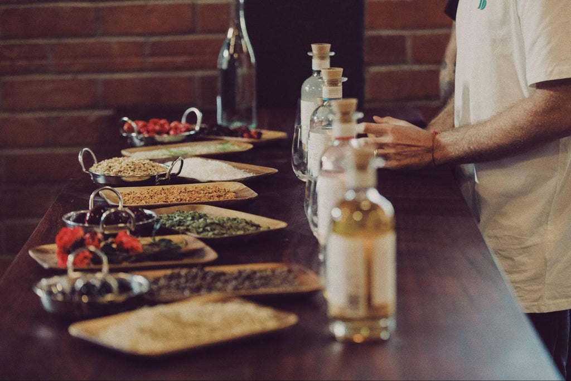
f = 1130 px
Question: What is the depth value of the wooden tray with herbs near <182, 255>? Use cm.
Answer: Roughly 148.6 centimetres

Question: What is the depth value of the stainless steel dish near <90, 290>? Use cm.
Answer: Roughly 129.6 centimetres

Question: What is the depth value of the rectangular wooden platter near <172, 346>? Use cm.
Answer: Roughly 118.7 centimetres

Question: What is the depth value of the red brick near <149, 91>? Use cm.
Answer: Roughly 324.8 centimetres

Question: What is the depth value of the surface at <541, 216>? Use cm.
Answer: Roughly 203.9 centimetres

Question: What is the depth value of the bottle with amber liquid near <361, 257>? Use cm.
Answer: Roughly 121.4 centimetres

